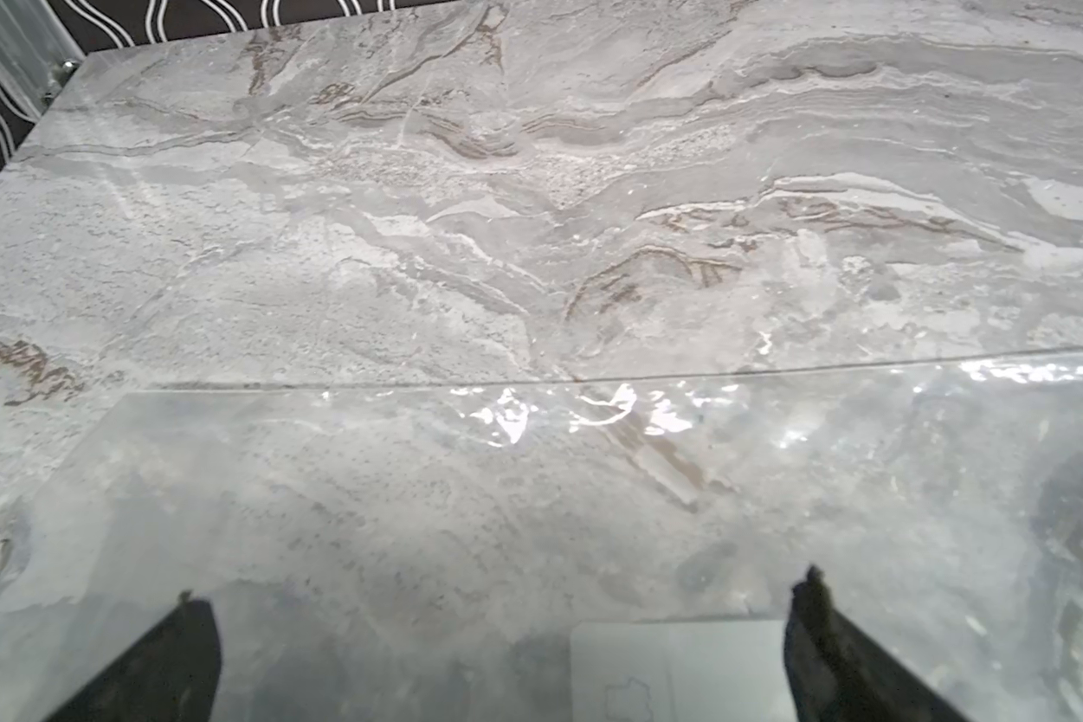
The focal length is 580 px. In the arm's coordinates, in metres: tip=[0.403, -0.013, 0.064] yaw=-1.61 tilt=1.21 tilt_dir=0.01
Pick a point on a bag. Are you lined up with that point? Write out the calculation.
Bag: pixel (676, 500)
Going straight down, the gripper lands at: (524, 709)
Offset right in the image ≈ 0.043 m
Offset up in the image ≈ 0.045 m
Image right, in the arm's axes = (cos(yaw), sin(yaw)) = (cos(-1.61), sin(-1.61)) = (-0.039, -0.999)
Image up, in the arm's axes = (-sin(yaw), cos(yaw)) = (0.999, -0.039)
Move = offset right × image right + offset up × image up = 0.043 × (-0.039, -0.999) + 0.045 × (0.999, -0.039) = (0.043, -0.045) m
Target = tip + move = (0.403, -0.013) + (0.043, -0.045) = (0.446, -0.058) m
Distance to move = √(0.043² + (-0.045)²) = 0.062 m
Lined up (within 0.02 m)? 0.062 ≥ 0.02, so no
